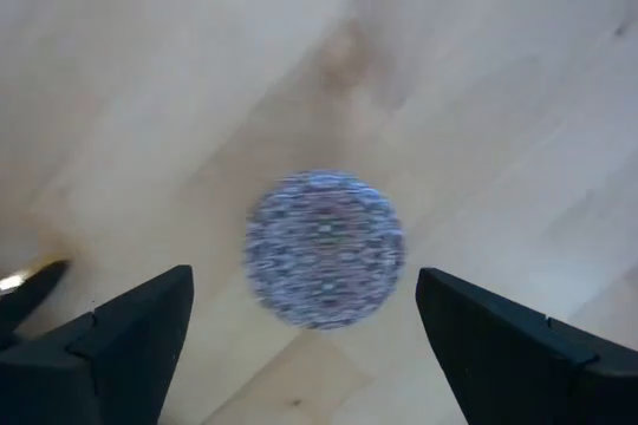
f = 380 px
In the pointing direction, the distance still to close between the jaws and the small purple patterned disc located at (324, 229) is 4 centimetres.
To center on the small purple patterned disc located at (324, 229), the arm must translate right.
